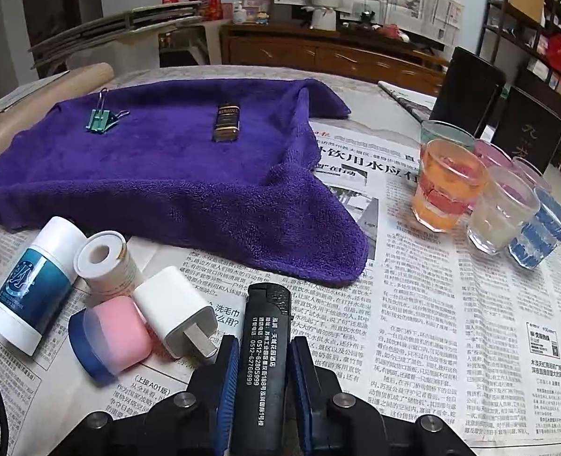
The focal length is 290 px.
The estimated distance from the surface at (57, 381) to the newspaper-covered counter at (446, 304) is 0.22 metres.
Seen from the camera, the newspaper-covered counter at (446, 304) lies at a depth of 0.14 metres.
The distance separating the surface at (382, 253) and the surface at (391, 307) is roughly 0.04 metres.
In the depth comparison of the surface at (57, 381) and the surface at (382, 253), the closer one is the surface at (57, 381).
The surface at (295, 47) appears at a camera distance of 1.72 metres.
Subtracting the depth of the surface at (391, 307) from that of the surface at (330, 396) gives -0.07 metres.
